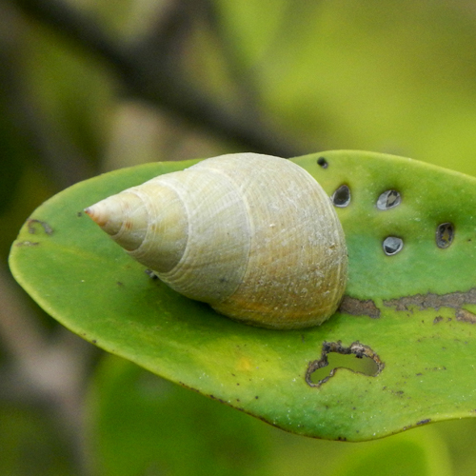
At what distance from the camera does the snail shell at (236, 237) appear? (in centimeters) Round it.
Approx. 7 cm.
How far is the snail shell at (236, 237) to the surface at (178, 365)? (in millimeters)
Approx. 12 mm.
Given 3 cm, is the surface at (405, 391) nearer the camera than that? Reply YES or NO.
NO.
